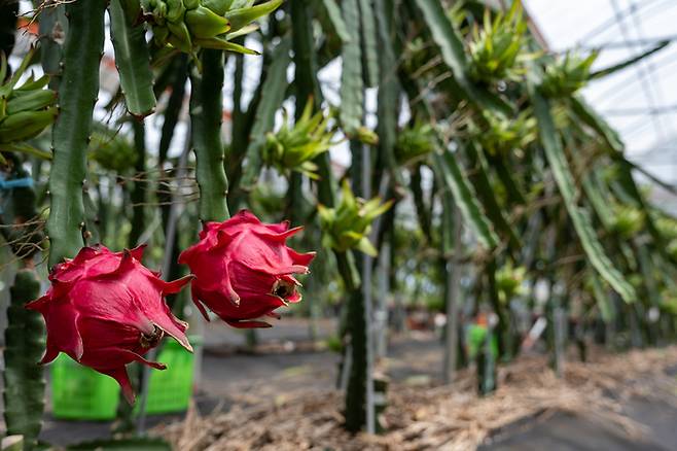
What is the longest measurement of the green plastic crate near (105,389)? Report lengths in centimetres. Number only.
50

